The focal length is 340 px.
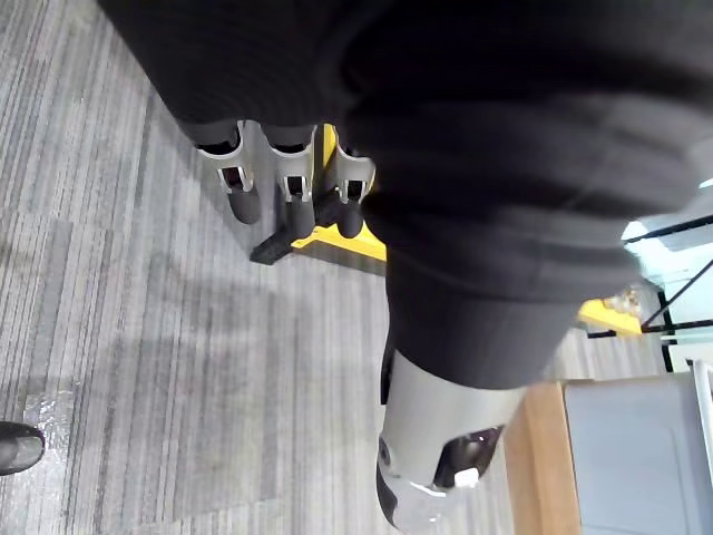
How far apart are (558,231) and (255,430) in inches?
26.09

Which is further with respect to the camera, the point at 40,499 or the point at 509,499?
the point at 509,499

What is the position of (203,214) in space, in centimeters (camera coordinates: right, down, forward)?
(-29.8, -12.0, 62.5)

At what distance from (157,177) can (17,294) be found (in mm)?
264

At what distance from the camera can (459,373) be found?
0.229 ft

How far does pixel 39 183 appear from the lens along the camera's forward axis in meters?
0.496

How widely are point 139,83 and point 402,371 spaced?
30.11 inches

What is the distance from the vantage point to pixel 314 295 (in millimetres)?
738

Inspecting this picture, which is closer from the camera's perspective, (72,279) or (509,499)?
(72,279)

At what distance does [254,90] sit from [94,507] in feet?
2.067

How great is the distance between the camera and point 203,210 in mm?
627

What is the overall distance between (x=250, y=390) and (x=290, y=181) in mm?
544

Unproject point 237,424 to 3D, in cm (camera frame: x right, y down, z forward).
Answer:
(-22.1, 25.3, 59.2)

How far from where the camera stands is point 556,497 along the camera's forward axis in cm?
102.0

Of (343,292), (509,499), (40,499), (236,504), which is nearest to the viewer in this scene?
(40,499)

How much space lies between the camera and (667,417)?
84.1 cm

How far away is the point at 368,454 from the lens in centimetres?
74.5

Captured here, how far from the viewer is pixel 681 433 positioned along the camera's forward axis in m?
0.813

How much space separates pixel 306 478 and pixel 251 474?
11.3 centimetres

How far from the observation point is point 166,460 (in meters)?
0.519

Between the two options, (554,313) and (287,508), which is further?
(287,508)

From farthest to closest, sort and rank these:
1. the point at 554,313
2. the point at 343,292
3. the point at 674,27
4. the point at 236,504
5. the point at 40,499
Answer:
1. the point at 343,292
2. the point at 236,504
3. the point at 40,499
4. the point at 554,313
5. the point at 674,27

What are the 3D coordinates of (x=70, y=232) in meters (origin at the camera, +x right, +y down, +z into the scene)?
(-0.440, -0.071, 0.507)
